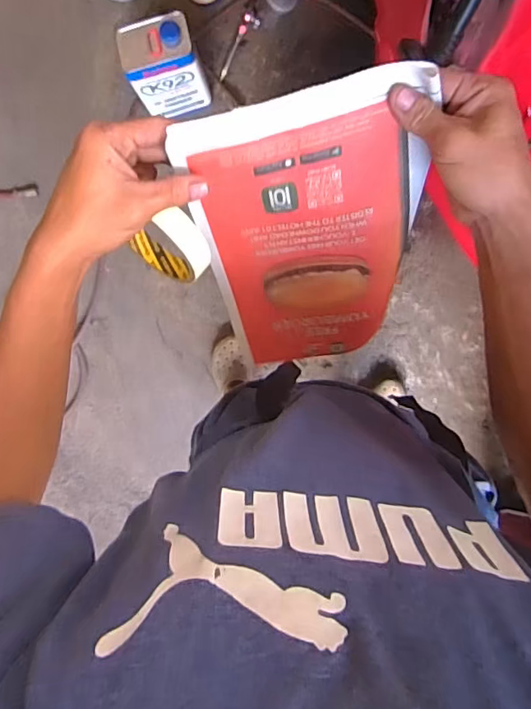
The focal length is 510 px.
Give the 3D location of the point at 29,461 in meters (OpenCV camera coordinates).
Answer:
(-0.170, 0.076, 0.369)

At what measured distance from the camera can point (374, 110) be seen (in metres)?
0.328

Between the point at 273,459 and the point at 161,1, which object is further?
the point at 161,1

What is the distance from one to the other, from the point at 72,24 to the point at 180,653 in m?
1.835

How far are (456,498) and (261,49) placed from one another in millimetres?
1428

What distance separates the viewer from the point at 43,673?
0.686ft

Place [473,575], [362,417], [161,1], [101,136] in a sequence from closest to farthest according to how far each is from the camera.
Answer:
1. [473,575]
2. [101,136]
3. [362,417]
4. [161,1]

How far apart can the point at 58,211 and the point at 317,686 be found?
0.282 meters

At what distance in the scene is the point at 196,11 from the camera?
57.25 inches

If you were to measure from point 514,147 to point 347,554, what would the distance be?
0.833ft

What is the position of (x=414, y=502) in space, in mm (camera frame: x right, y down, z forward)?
(93, 92, 329)

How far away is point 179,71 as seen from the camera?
4.000 ft

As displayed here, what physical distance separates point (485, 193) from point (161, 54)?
43.65 inches

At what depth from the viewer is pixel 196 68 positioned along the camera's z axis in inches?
48.67

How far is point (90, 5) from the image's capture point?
1486 mm

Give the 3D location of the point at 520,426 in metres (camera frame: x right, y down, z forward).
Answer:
(0.182, 0.051, 0.375)

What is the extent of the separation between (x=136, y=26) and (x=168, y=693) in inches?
52.83

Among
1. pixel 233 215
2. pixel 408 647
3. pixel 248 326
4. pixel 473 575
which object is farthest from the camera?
pixel 248 326

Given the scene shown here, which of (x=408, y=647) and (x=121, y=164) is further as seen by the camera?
(x=121, y=164)

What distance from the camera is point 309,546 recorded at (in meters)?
0.273

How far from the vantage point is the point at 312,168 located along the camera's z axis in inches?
13.71

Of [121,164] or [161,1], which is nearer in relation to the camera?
[121,164]

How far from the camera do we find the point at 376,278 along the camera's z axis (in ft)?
1.445
